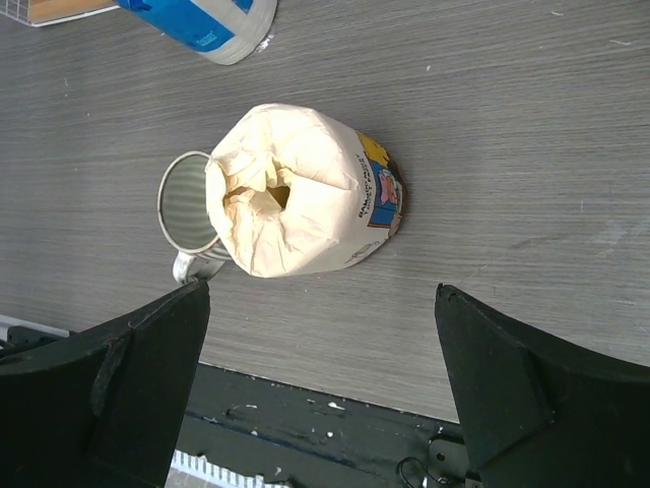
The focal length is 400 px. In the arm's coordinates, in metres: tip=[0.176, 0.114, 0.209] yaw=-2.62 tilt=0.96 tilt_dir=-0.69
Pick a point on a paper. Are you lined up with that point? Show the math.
Paper: pixel (306, 192)
Going straight down, the gripper lands at: (428, 266)
Offset right in the image ≈ -0.048 m
Offset up in the image ≈ 0.048 m
Image right, in the arm's axes = (cos(yaw), sin(yaw)) = (cos(-2.62), sin(-2.62)) = (-0.867, -0.498)
Image up, in the arm's axes = (-sin(yaw), cos(yaw)) = (0.498, -0.867)
Move = offset right × image right + offset up × image up = -0.048 × (-0.867, -0.498) + 0.048 × (0.498, -0.867) = (0.066, -0.018) m
Target = tip + move = (0.176, 0.114) + (0.066, -0.018) = (0.242, 0.096) m
Distance to move = √(0.066² + (-0.018)²) = 0.068 m
Lined up (within 0.02 m)? 0.068 ≥ 0.02, so no
